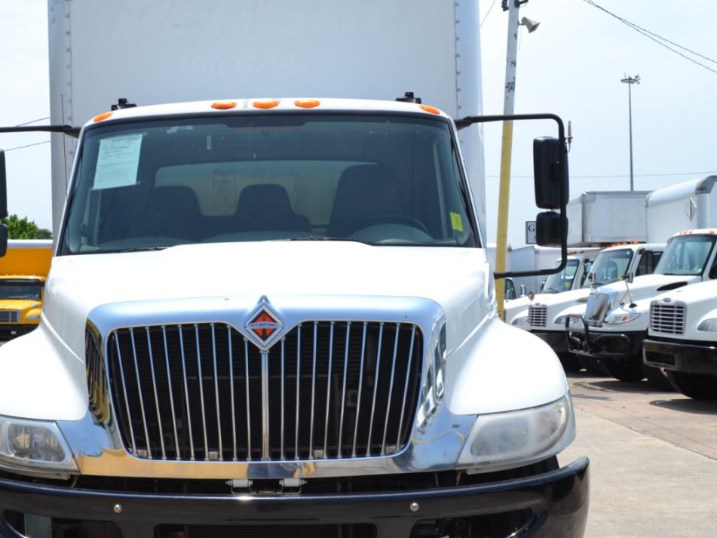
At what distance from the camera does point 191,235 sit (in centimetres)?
483

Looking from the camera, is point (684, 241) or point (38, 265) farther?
point (38, 265)

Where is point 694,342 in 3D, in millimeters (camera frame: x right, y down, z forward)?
(3855, 854, 13833)

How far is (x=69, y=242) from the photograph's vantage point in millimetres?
4959

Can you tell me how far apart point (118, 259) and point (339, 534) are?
5.19 feet

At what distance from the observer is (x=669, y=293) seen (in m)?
14.7

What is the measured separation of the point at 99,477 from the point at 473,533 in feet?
3.96

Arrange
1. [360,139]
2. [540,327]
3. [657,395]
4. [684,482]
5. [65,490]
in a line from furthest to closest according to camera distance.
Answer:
[540,327]
[657,395]
[684,482]
[360,139]
[65,490]

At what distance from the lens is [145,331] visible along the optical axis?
3.72m

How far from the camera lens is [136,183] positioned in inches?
198

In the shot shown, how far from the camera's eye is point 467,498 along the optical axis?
359cm

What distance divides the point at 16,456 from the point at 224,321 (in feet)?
2.65

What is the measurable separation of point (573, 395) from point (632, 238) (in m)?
7.75

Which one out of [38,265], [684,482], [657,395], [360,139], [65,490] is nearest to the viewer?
[65,490]

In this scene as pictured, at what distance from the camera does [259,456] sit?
364 cm

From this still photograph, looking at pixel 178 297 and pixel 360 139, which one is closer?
pixel 178 297

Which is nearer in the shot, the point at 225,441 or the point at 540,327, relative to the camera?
the point at 225,441

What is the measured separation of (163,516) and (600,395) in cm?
1312

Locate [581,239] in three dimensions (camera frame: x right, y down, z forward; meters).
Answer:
(4.38, -0.58, 23.56)

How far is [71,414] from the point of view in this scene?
146 inches

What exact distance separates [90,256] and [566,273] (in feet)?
60.6

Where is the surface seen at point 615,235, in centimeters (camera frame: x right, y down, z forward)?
(498, -64, 2329)

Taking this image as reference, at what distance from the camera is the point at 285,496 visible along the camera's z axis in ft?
11.7
